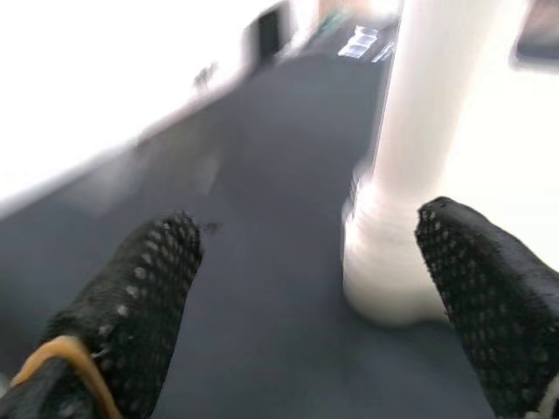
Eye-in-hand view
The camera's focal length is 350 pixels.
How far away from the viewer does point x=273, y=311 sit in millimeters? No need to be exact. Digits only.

202

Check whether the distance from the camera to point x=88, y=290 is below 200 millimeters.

Yes.

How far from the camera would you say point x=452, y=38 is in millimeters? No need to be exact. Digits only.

129

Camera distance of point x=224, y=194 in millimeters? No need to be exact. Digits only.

293

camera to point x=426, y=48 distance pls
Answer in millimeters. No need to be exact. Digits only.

135

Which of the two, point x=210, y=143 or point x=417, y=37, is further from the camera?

point x=210, y=143

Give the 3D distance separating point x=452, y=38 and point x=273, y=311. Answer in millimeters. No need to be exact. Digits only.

157

